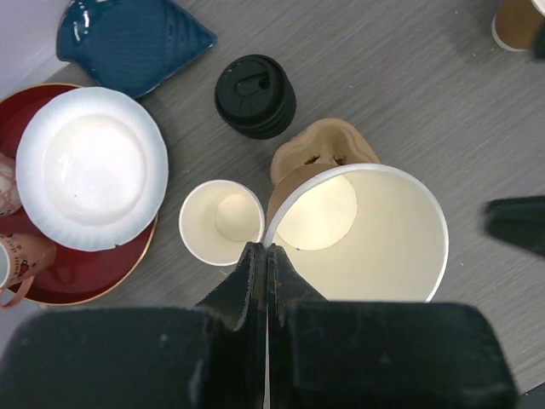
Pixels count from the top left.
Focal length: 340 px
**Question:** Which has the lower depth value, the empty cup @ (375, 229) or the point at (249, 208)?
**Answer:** The empty cup @ (375, 229).

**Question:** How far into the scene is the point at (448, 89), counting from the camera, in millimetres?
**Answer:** 414 mm.

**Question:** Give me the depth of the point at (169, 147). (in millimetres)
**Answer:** 457 mm.

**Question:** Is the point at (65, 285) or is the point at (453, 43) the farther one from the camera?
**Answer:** The point at (65, 285).

